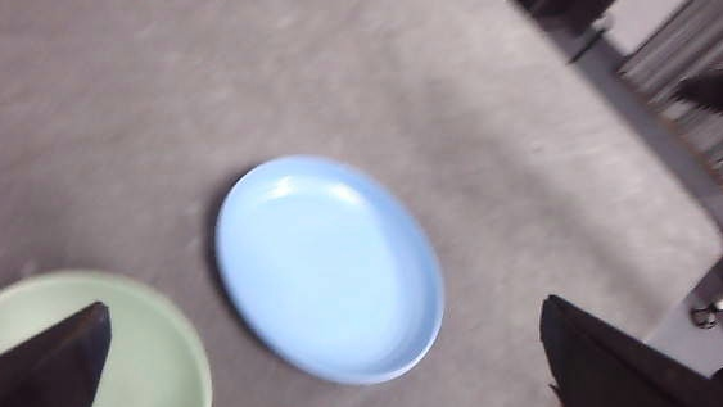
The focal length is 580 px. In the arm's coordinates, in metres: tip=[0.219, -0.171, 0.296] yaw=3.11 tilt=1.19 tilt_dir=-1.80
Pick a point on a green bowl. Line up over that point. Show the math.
Green bowl: at (127, 381)
Where the gripper would land: below the image
Error right in the image ≈ -0.012 m
Error up in the image ≈ 0.101 m
Image right, in the arm's axes = (cos(yaw), sin(yaw)) = (cos(3.11), sin(3.11)) = (-1.000, 0.032)
Image up, in the arm's axes = (-sin(yaw), cos(yaw)) = (-0.032, -1.000)
Move = error right × image right + error up × image up = -0.012 × (-1.000, 0.032) + 0.101 × (-0.032, -1.000) = (0.009, -0.101) m
Goal = tip + move = (0.219, -0.171) + (0.009, -0.101) = (0.228, -0.272) m
Length of the move = √(0.009² + (-0.101)²) = 0.101 m
Lined up already (within 0.02 m)? 0.101 ≥ 0.02, so no
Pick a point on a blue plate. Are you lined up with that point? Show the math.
Blue plate: at (330, 268)
Where the gripper would land: below the image
Error right in the image ≈ 0.125 m
Error up in the image ≈ 0.224 m
Image right, in the arm's axes = (cos(yaw), sin(yaw)) = (cos(3.11), sin(3.11)) = (-1.000, 0.032)
Image up, in the arm's axes = (-sin(yaw), cos(yaw)) = (-0.032, -1.000)
Move = error right × image right + error up × image up = 0.125 × (-1.000, 0.032) + 0.224 × (-0.032, -1.000) = (-0.132, -0.220) m
Goal = tip + move = (0.219, -0.171) + (-0.132, -0.220) = (0.087, -0.391) m
Length of the move = √((-0.132)² + (-0.220)²) = 0.257 m
Lined up (within 0.02 m)? 0.257 ≥ 0.02, so no
